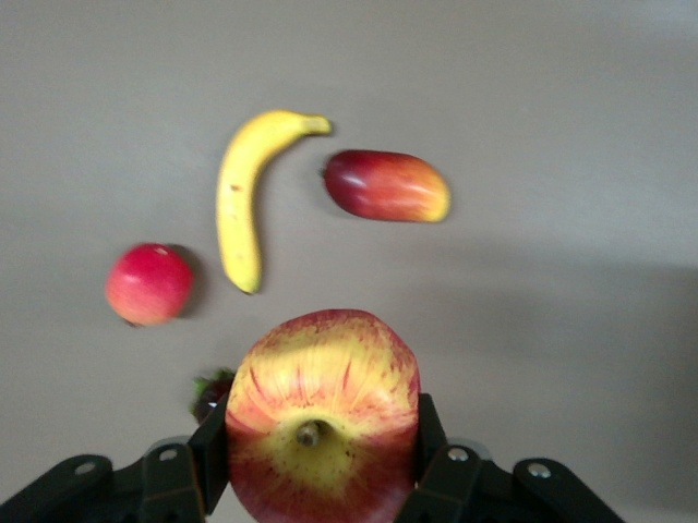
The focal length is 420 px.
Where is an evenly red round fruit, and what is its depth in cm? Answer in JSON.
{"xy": [151, 278], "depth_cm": 39.2}
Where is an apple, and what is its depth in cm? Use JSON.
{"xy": [321, 413], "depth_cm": 12.5}
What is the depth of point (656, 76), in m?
0.41
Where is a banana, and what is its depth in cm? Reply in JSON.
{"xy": [265, 135], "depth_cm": 40.3}
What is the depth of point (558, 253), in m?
0.44
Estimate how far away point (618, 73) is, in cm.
41.5
